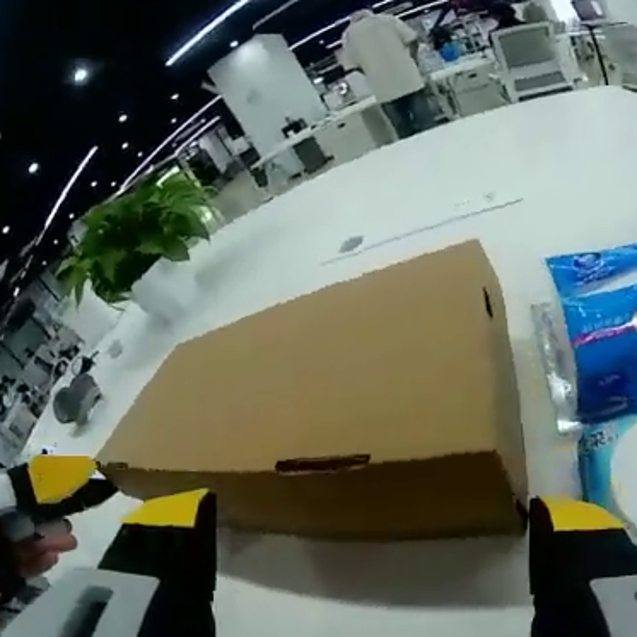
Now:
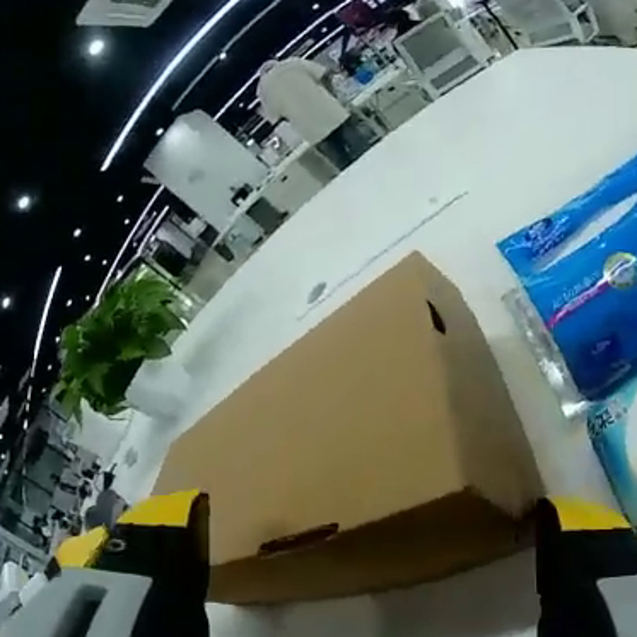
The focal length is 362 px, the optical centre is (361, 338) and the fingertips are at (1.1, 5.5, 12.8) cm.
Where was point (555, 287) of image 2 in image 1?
[589, 314]
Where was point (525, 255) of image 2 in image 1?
[569, 277]
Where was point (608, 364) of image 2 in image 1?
[609, 397]
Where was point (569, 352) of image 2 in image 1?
[583, 374]
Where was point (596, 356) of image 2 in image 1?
[602, 386]
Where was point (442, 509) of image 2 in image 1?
[468, 466]
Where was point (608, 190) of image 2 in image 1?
out of view
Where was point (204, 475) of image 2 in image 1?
[212, 384]
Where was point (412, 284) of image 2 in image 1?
[471, 267]
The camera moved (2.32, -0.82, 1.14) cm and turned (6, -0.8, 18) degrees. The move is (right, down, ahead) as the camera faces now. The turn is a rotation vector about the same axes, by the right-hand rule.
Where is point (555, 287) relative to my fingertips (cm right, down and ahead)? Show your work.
Same point in image 1: (589, 314)
Lens distortion: too large to triangulate
Depth ≈ 15.6 cm
Right of the camera ≈ 9.4 cm
Down from the camera ≈ -2.5 cm
From the fingertips = (right, down, depth) - fingertips = (9.4, -2.5, 15.6) - (1.1, 5.5, 12.8) = (8.3, -8.0, 2.8) cm
Would closing now pinch that exact spot? no
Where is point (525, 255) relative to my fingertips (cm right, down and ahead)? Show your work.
Same point in image 1: (569, 277)
Lens distortion: too large to triangulate
Depth ≈ 18.5 cm
Right of the camera ≈ 9.2 cm
Down from the camera ≈ -4.7 cm
From the fingertips = (right, down, depth) - fingertips = (9.2, -4.7, 18.5) - (1.1, 5.5, 12.8) = (8.1, -10.2, 5.7) cm
Would closing now pinch that exact spot? no
